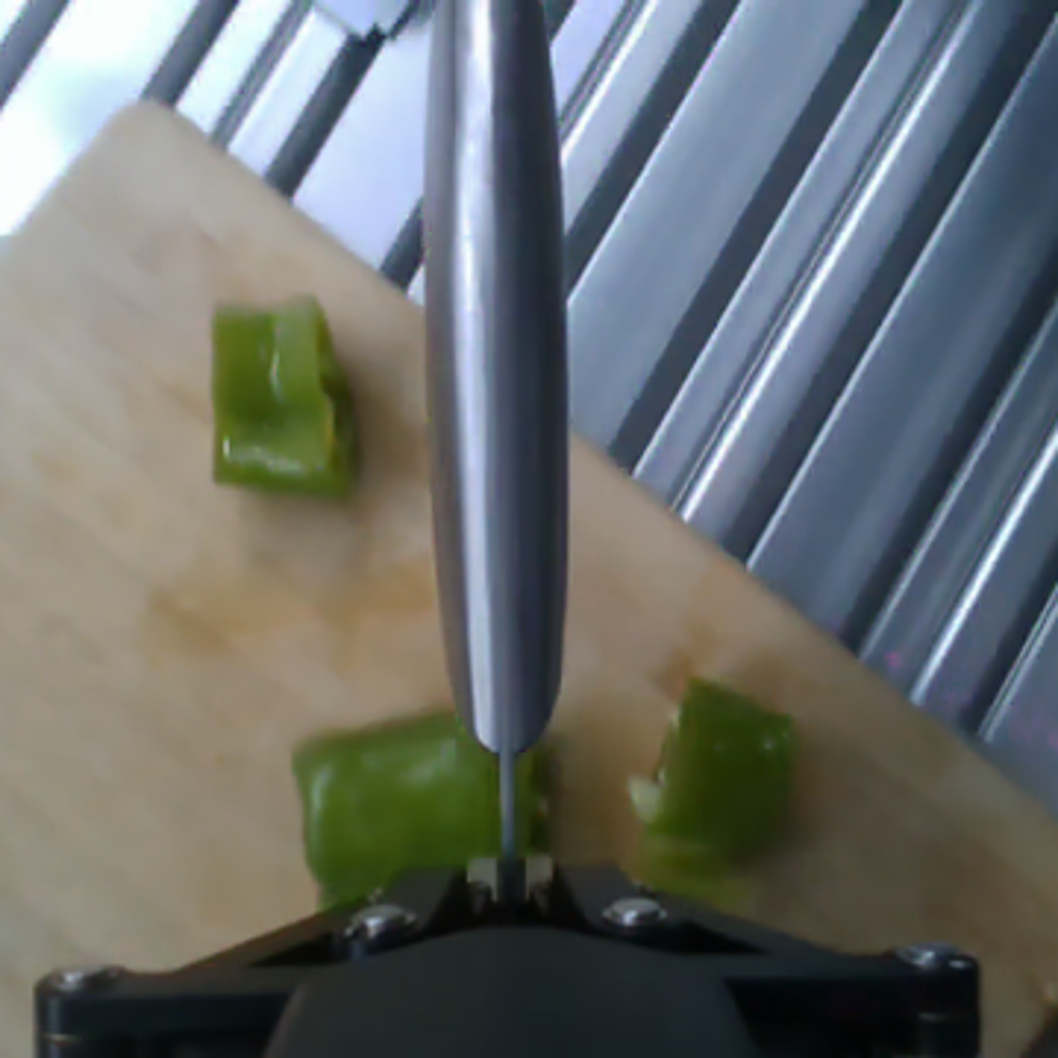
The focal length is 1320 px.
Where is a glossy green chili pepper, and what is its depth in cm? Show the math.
Location: (280, 392)
Opposite edges: (280, 310), (287, 492)
Apparent span = √((287 − 280)² + (492 − 310)²) = 182 px
True span ≈ 4.4 cm
Distance from the camera = focal length × true span ÷ apparent span = 1320 × 4.4 ÷ 182 = 31.9 cm
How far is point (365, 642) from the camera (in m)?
0.34
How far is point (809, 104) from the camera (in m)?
0.37
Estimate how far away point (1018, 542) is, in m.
0.37
